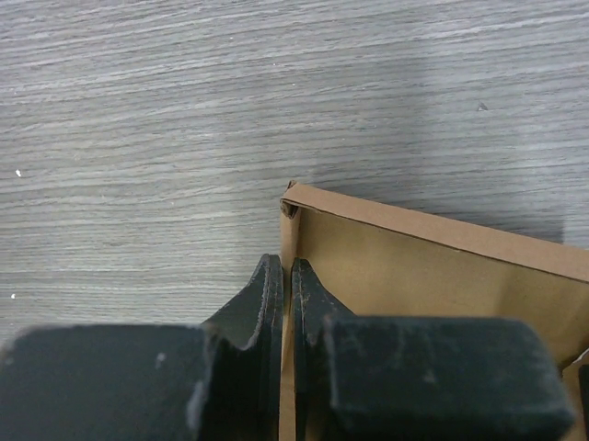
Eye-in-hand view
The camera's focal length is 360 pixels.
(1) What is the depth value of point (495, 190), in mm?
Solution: Point (495, 190) sits about 149 mm away.
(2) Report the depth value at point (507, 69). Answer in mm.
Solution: 139 mm or so.
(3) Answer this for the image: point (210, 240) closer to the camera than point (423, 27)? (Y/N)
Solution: N
